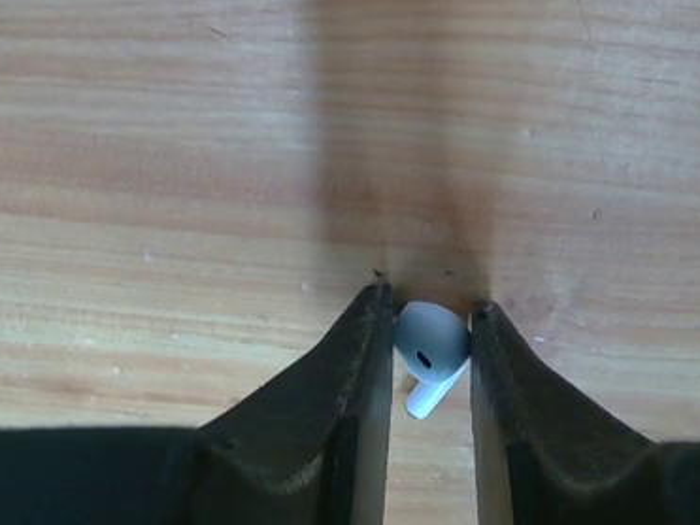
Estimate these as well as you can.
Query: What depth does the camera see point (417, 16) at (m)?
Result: Around 0.114 m.
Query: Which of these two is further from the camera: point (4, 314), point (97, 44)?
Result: Point (4, 314) is further away.
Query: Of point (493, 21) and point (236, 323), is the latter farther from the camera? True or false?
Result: true
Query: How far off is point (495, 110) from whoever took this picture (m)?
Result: It's 0.123 m away.
